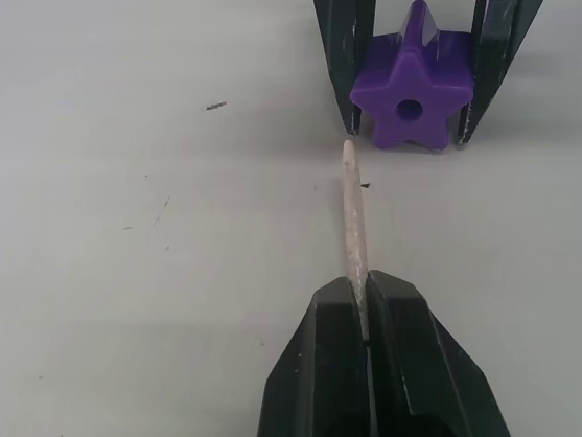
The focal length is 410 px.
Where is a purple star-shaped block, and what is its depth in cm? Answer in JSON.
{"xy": [414, 83], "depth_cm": 10.8}
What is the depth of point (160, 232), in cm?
12.1
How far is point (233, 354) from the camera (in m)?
0.097
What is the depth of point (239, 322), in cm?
10.1
